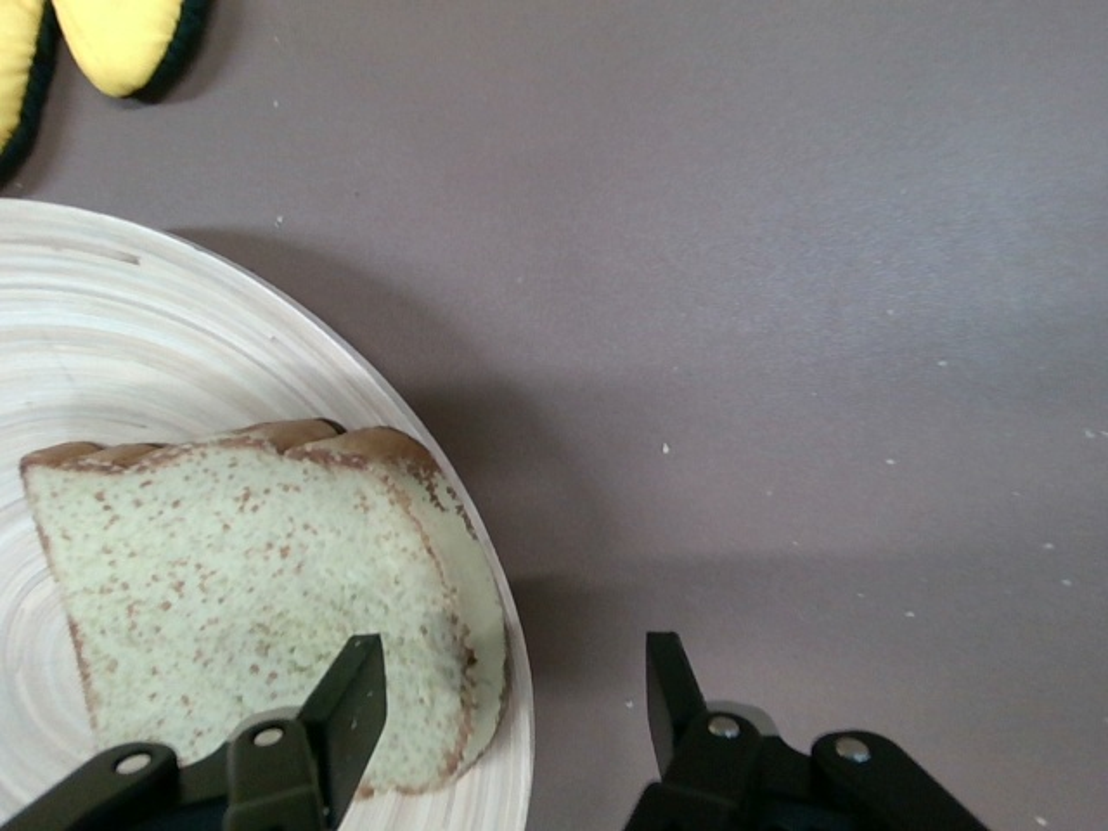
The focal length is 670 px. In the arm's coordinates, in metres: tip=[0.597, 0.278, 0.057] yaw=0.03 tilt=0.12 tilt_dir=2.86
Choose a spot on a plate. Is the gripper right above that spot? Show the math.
Plate: pixel (104, 331)
Spot straight below the gripper: (528, 624)
Offset right in the picture ~ -0.135 m
Offset up in the picture ~ 0.084 m
Picture right, in the arm's axes = (cos(yaw), sin(yaw)) = (cos(0.03), sin(0.03)) = (1.000, 0.030)
Picture up, in the arm's axes = (-sin(yaw), cos(yaw)) = (-0.030, 1.000)
Move = offset right * picture right + offset up * picture up = -0.135 * (1.000, 0.030) + 0.084 * (-0.030, 1.000) = (-0.138, 0.080) m
Target = tip + move = (0.597, 0.278) + (-0.138, 0.080) = (0.459, 0.358) m
Length of the move = sqrt((-0.138)**2 + 0.080**2) = 0.160 m
Lined up (within 0.02 m)? 0.160 >= 0.02, so no
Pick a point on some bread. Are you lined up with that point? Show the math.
Bread: pixel (227, 591)
Spot straight below the gripper: (528, 624)
Offset right in the picture ~ -0.086 m
Offset up in the picture ~ 0.009 m
Picture right, in the arm's axes = (cos(yaw), sin(yaw)) = (cos(0.03), sin(0.03)) = (1.000, 0.030)
Picture up, in the arm's axes = (-sin(yaw), cos(yaw)) = (-0.030, 1.000)
Move = offset right * picture right + offset up * picture up = -0.086 * (1.000, 0.030) + 0.009 * (-0.030, 1.000) = (-0.086, 0.006) m
Target = tip + move = (0.597, 0.278) + (-0.086, 0.006) = (0.511, 0.284) m
Length of the move = sqrt((-0.086)**2 + 0.006**2) = 0.086 m
Lined up (within 0.02 m)? 0.086 >= 0.02, so no
